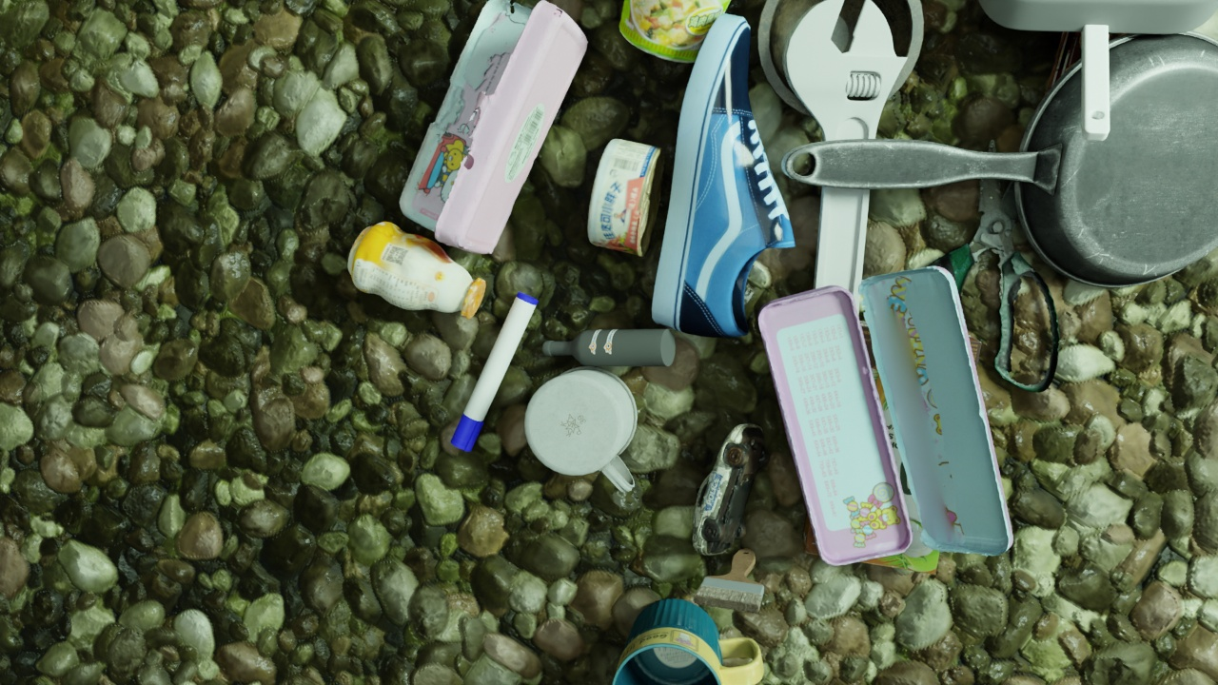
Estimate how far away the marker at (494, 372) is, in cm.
74.2
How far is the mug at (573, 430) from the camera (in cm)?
70.9
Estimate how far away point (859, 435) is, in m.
0.617
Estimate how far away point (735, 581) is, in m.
0.658
